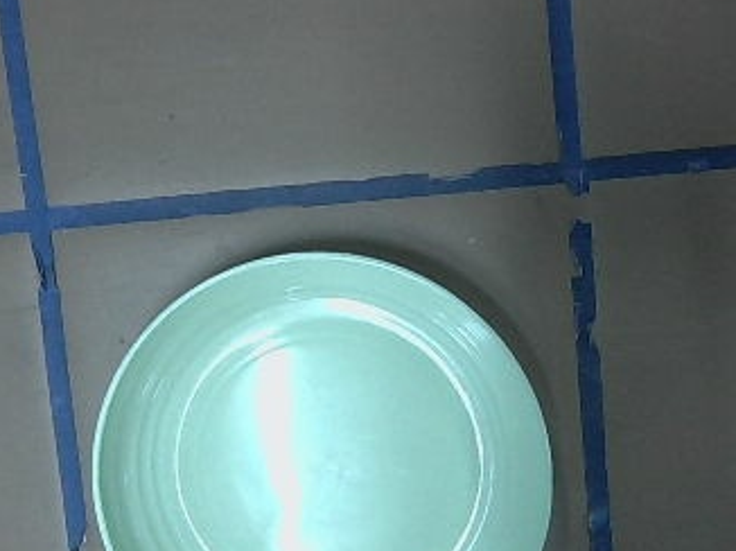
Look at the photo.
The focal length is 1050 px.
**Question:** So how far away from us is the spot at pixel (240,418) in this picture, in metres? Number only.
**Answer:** 0.479

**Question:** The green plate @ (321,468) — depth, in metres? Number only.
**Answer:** 0.479

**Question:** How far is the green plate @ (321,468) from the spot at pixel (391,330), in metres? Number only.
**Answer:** 0.072

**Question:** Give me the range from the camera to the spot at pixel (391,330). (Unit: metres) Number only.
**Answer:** 0.470

